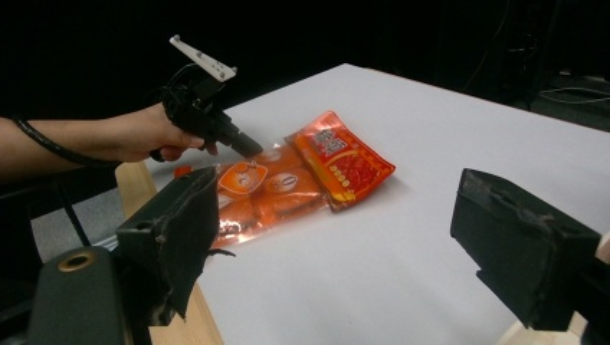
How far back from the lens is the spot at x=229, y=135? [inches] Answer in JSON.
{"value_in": 16.5}

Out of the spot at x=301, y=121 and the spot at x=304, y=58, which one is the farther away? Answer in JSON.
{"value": "spot at x=304, y=58"}

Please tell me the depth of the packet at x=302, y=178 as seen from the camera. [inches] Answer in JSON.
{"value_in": 15.8}

